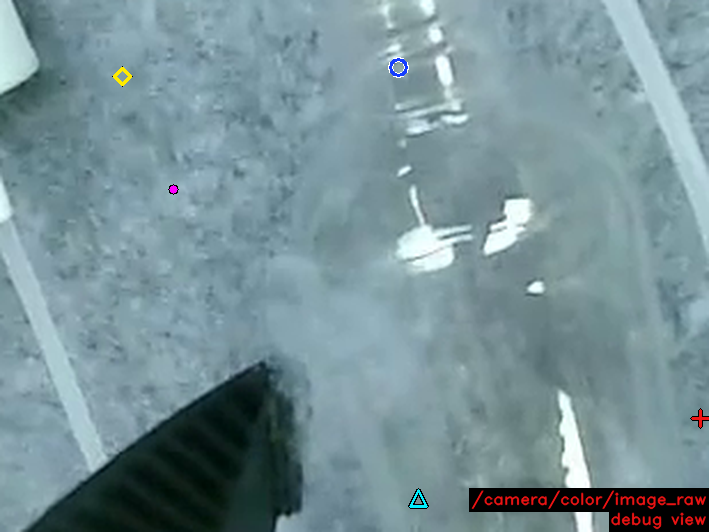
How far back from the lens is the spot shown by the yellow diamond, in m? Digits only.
0.136
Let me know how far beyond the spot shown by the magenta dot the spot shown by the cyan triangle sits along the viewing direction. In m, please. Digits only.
0.029
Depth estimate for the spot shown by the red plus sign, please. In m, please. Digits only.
0.161
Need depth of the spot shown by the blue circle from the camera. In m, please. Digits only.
0.133
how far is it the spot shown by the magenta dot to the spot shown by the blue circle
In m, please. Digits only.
0.036
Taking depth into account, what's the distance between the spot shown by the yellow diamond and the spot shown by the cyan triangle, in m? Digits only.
0.085
